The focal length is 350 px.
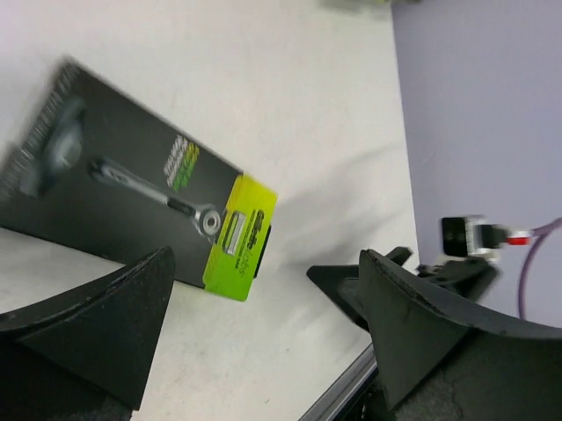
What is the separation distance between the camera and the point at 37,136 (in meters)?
0.175

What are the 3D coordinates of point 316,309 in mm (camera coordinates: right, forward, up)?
(44, 432, -125)

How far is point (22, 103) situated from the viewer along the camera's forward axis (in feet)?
0.704

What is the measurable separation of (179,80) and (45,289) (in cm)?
19.0

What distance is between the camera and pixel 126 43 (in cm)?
26.1

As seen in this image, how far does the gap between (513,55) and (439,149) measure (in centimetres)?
17.8

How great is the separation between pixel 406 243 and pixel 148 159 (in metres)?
0.517

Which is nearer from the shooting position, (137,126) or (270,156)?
(137,126)

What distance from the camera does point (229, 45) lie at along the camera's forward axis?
0.331 meters

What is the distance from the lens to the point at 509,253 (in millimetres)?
608

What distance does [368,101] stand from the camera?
0.518 metres

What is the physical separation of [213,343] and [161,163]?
182 mm

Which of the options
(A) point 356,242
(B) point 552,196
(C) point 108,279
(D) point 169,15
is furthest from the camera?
(B) point 552,196

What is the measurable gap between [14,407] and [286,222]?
33.3cm

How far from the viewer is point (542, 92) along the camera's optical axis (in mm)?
515

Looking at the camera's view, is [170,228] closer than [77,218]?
No

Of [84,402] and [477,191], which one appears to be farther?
[477,191]

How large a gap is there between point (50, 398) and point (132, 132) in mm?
171

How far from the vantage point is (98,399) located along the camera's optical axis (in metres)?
0.087

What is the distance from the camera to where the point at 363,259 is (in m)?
0.143

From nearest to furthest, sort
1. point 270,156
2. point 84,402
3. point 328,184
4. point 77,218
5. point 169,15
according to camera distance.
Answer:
point 84,402 → point 77,218 → point 169,15 → point 270,156 → point 328,184

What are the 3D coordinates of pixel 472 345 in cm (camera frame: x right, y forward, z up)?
(3.5, 6.3, -2.5)

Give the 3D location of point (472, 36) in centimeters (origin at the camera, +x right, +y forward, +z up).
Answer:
(30.7, 55.1, 27.8)
